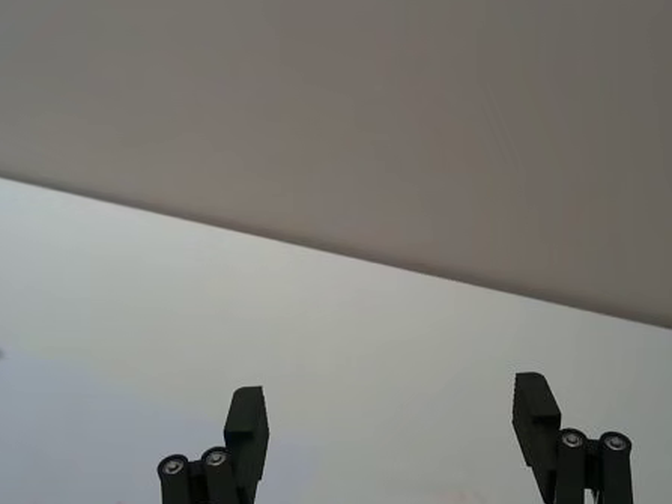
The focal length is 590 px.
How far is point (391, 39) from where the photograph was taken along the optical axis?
0.383 meters

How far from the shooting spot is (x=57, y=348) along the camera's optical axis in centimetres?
38.5

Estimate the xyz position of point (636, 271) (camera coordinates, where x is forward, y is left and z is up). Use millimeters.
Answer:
(413, -216, -14)

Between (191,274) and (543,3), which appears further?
(191,274)

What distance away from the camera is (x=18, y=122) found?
536mm

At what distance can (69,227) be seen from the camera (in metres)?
0.503

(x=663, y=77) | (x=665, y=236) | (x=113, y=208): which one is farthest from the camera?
(x=113, y=208)

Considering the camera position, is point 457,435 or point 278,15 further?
point 278,15

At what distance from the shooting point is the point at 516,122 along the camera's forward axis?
15.13 inches

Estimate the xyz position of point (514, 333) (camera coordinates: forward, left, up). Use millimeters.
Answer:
(412, -127, -57)

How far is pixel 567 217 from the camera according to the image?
1.341 ft

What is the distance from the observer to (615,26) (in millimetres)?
331

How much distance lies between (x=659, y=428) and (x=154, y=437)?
295mm

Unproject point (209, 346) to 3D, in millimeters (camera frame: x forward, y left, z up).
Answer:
(394, 82, -62)

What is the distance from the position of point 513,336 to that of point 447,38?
0.677ft

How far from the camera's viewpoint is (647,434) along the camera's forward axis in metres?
0.343

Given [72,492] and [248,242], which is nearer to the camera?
[72,492]

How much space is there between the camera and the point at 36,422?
0.336 metres

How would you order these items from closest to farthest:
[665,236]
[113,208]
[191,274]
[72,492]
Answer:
[72,492] < [665,236] < [191,274] < [113,208]

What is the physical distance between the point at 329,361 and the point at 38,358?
0.181 meters

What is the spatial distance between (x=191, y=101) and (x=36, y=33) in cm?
13.8

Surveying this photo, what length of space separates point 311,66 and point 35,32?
234 mm

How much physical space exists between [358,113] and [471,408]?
21.5 centimetres
